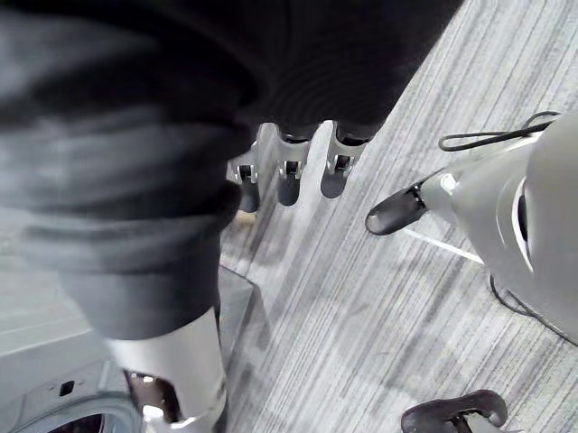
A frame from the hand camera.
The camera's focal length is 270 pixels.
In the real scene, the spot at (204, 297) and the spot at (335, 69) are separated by 65 mm, point to point.
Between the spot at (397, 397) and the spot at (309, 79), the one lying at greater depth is the spot at (397, 397).
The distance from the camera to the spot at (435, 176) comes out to 404 mm.
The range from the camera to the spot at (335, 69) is 67 mm.
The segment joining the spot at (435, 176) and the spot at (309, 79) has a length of 403 mm.
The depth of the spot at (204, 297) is 66 mm.
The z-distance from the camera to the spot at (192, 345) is 66 mm.
